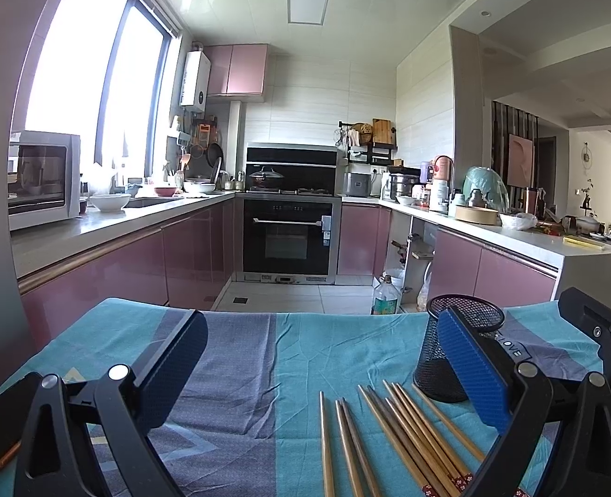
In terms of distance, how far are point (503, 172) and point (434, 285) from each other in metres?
2.754

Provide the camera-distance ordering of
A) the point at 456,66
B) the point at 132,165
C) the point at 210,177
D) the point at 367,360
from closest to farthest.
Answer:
1. the point at 367,360
2. the point at 456,66
3. the point at 132,165
4. the point at 210,177

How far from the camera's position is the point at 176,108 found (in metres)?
2.110

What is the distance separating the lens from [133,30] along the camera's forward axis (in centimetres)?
130.9

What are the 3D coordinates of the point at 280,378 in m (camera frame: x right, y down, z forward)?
(-0.030, 0.148, 0.303)

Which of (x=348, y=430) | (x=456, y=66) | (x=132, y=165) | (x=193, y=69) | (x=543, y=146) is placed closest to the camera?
(x=348, y=430)

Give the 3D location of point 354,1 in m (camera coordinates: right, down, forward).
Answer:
(0.327, -1.795, 1.491)

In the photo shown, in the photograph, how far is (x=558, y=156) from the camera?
9.664ft

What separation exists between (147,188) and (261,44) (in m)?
1.883

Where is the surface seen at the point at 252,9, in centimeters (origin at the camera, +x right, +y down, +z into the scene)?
(-46.3, -187.5, 165.7)

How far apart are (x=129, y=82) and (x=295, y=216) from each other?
1767mm

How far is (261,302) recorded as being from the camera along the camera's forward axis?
86.99 inches

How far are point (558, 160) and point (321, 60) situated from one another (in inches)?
150.29

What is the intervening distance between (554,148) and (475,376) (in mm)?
5024

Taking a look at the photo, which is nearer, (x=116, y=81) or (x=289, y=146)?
(x=116, y=81)

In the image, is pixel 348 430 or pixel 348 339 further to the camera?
pixel 348 339

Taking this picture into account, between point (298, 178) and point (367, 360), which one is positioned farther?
point (298, 178)

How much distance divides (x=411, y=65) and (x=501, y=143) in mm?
1747

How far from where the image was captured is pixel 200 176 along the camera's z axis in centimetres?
265.7

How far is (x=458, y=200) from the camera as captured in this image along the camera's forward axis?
4.946 ft

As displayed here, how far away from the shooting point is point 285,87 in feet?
8.889

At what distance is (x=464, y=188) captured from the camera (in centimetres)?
166.6

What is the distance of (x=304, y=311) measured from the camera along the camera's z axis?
2.104 meters
